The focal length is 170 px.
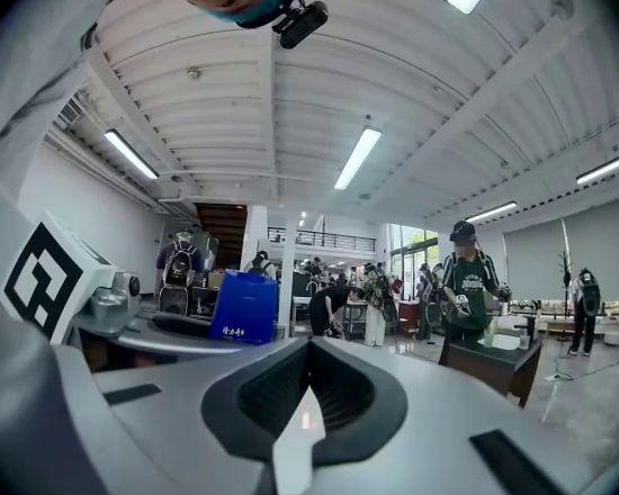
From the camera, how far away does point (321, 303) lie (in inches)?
95.02

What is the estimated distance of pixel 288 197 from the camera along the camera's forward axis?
136.63 inches

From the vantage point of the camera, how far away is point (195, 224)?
172.87 inches

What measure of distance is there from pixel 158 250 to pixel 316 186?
14.692ft

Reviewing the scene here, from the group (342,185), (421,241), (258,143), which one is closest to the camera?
(258,143)

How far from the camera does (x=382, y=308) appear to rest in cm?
276.5

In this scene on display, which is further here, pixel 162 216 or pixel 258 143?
pixel 162 216

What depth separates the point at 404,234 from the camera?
505.8 centimetres

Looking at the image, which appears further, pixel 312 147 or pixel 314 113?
pixel 312 147

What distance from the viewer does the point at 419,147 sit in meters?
1.82

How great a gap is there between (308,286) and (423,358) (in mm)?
2444

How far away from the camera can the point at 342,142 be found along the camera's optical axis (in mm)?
1987

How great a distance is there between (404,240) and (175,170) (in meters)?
6.04

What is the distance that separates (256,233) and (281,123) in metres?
2.78

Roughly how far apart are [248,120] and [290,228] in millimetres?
2084

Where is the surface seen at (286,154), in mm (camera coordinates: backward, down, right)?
(-2313, -1364, -339)

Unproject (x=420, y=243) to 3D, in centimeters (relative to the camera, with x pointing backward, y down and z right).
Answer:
(-473.7, -13.3, 344.1)

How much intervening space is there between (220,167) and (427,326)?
16.349 ft

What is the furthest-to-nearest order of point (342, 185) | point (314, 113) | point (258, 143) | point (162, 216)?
point (162, 216)
point (342, 185)
point (258, 143)
point (314, 113)

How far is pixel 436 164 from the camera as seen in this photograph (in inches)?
80.71

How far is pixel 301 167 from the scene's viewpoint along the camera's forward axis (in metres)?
2.60

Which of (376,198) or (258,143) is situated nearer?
(258,143)

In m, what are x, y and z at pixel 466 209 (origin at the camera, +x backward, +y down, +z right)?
(-2.836, -0.826, 3.364)
